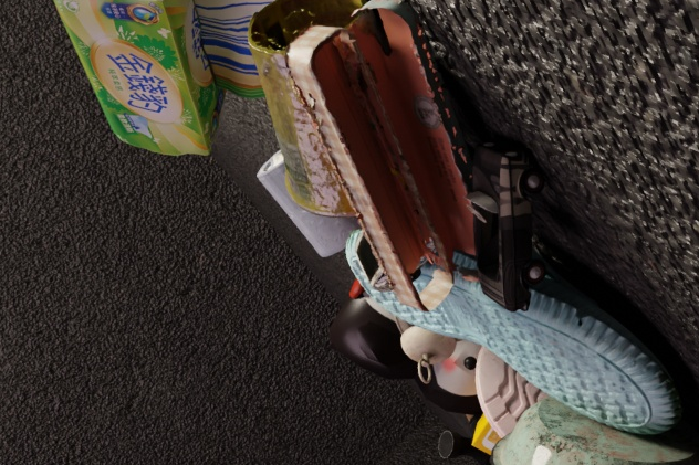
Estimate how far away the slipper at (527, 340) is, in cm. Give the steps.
Edge pixels: (346, 241), (679, 408)
Actual size across the view ≈ 24.9 cm
Apparent size = sqrt((679 - 346)^2 + (408 - 241)^2) = 373 px
Focal length ≈ 1010 px
Distance = focal length * actual size / apparent size = 1010 * 24.9 / 373 = 67.4 cm
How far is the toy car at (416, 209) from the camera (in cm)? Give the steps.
Edge pixels: (359, 140), (426, 306)
Actual size across the view ≈ 11.2 cm
Apparent size = sqrt((426 - 359)^2 + (306 - 140)^2) = 179 px
Distance = focal length * actual size / apparent size = 1010 * 11.2 / 179 = 63.2 cm
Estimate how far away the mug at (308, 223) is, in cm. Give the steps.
Edge pixels: (259, 169), (344, 244)
Actual size across the view ≈ 11.5 cm
Apparent size = sqrt((344 - 259)^2 + (244 - 169)^2) = 113 px
Distance = focal length * actual size / apparent size = 1010 * 11.5 / 113 = 102.8 cm
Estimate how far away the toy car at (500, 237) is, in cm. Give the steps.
Edge pixels: (508, 146), (507, 310)
Actual size across the view ≈ 8.9 cm
Apparent size = sqrt((508 - 507)^2 + (310 - 146)^2) = 164 px
Distance = focal length * actual size / apparent size = 1010 * 8.9 / 164 = 54.8 cm
